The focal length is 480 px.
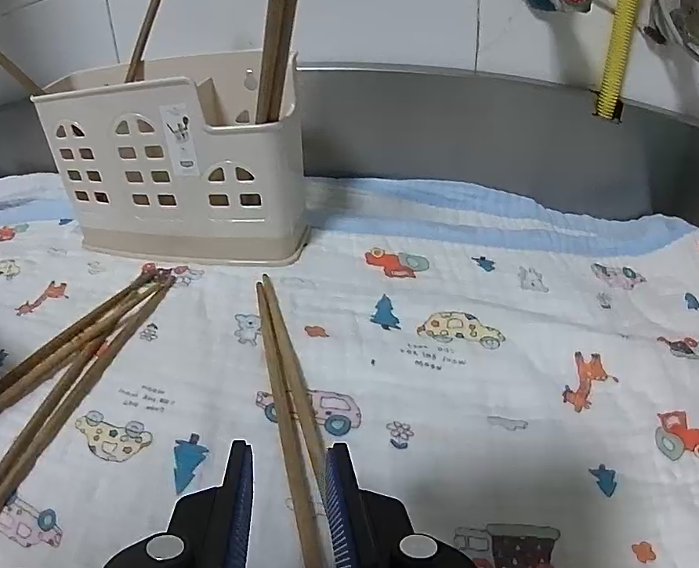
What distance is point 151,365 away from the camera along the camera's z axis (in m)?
0.266

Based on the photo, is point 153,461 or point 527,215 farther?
point 527,215

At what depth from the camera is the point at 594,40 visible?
350 millimetres

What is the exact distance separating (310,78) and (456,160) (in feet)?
0.472

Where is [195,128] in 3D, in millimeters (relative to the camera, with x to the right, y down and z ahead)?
(-93, -100, 281)

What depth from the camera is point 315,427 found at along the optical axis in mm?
234

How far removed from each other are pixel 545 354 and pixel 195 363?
21.0cm

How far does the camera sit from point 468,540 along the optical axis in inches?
7.42

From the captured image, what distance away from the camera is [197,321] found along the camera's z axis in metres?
0.296

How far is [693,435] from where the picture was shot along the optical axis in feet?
0.740

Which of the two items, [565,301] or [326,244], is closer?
[565,301]

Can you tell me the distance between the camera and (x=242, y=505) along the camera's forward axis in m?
0.091

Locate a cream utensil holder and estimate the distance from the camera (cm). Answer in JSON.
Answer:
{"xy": [175, 172], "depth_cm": 30.3}

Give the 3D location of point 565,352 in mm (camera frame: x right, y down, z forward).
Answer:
(135, 39, 277)

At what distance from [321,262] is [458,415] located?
156mm

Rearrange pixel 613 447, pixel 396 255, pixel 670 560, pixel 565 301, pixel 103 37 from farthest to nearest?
pixel 103 37
pixel 396 255
pixel 565 301
pixel 613 447
pixel 670 560

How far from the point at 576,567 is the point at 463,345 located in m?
0.145

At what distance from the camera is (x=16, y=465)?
7.88 inches
